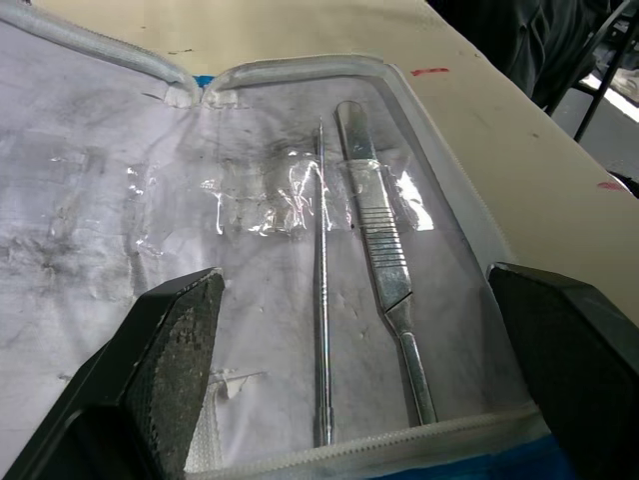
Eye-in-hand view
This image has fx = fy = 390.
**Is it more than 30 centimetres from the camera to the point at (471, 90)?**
no

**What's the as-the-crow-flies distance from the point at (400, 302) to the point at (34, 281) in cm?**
approx 9.3 centimetres

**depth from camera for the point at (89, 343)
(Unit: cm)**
9.2 centimetres or so.

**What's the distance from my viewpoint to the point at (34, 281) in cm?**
It's 10.0 centimetres away.

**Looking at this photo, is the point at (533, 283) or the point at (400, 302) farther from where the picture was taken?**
Probably the point at (400, 302).

